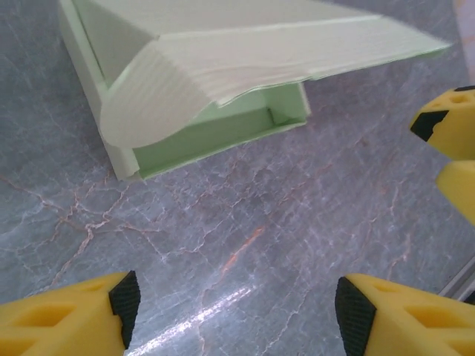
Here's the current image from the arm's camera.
How far is it from the fingertips to the paper box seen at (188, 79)?
6.5 cm
